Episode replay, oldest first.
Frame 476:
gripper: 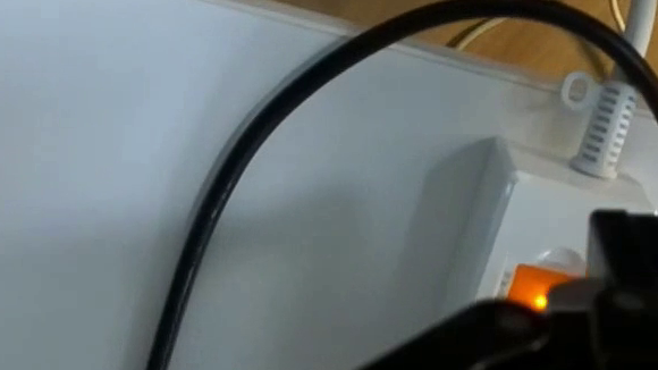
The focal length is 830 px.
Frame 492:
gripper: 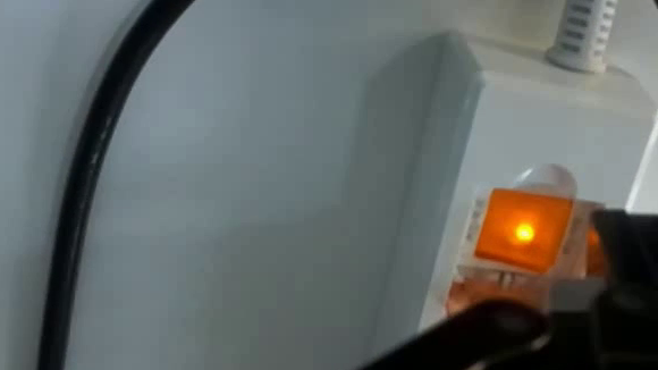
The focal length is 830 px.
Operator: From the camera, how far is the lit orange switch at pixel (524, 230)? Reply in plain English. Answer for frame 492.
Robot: Measured from the camera, the lit orange switch at pixel (524, 230) is 194 mm away.
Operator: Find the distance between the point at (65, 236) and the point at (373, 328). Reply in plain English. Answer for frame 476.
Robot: The straight-line distance between the point at (65, 236) and the point at (373, 328) is 109 mm.
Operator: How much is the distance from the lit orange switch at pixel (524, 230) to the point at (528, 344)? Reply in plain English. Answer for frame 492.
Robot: The direct distance between the lit orange switch at pixel (524, 230) and the point at (528, 344) works out to 83 mm.
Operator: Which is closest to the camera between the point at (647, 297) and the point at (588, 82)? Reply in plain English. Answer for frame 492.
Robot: Checking the point at (647, 297) against the point at (588, 82), the one with less depth is the point at (647, 297).
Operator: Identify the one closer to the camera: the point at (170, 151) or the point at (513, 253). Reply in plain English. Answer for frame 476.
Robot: Between the point at (170, 151) and the point at (513, 253), the one closer to the camera is the point at (513, 253).
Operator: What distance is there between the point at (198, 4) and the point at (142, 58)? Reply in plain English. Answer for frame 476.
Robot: Straight-line distance, the point at (198, 4) to the point at (142, 58): 25 mm.
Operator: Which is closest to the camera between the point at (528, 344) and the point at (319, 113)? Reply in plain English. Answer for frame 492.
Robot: In the depth comparison of the point at (528, 344) and the point at (319, 113), the closer one is the point at (528, 344).
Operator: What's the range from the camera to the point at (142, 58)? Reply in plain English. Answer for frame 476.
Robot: The point at (142, 58) sits 278 mm from the camera.
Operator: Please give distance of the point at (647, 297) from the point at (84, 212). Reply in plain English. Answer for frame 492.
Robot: Straight-line distance, the point at (647, 297) to the point at (84, 212): 161 mm.
